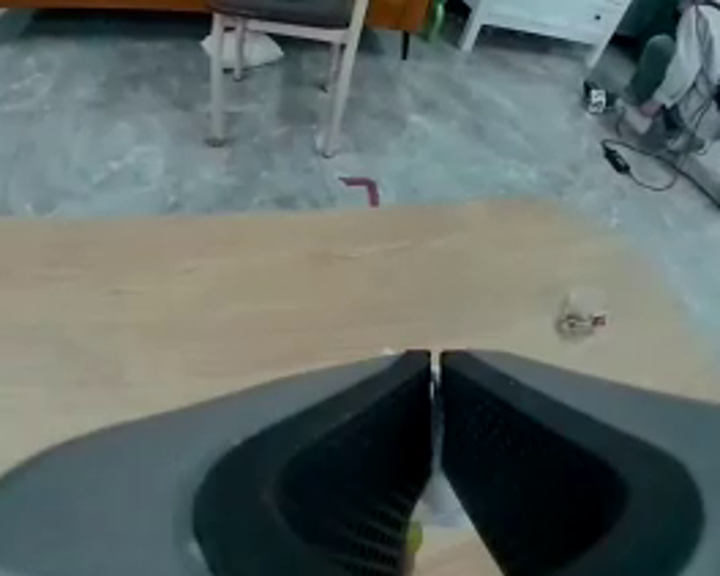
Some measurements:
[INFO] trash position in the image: [579, 320]
